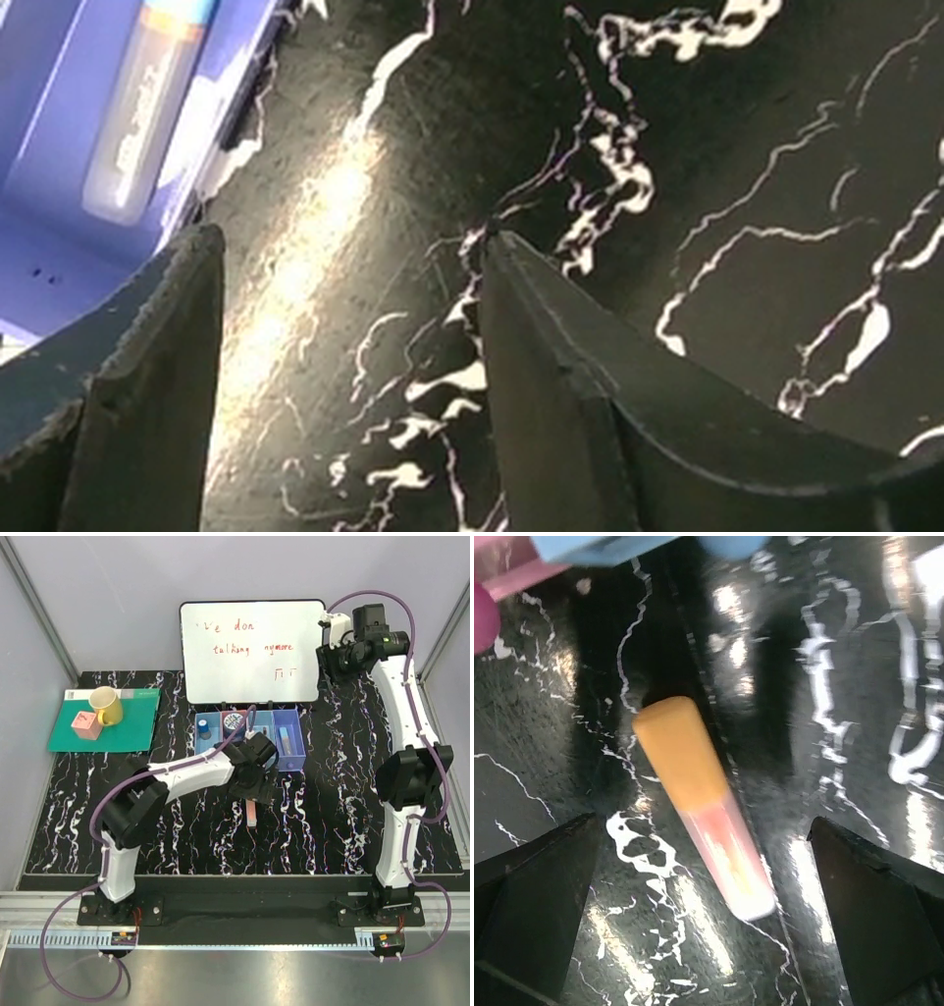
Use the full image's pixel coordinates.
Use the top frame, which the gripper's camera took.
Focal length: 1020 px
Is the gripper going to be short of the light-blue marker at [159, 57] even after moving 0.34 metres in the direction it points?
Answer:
nope
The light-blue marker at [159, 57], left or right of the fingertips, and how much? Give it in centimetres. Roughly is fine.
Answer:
left: 7
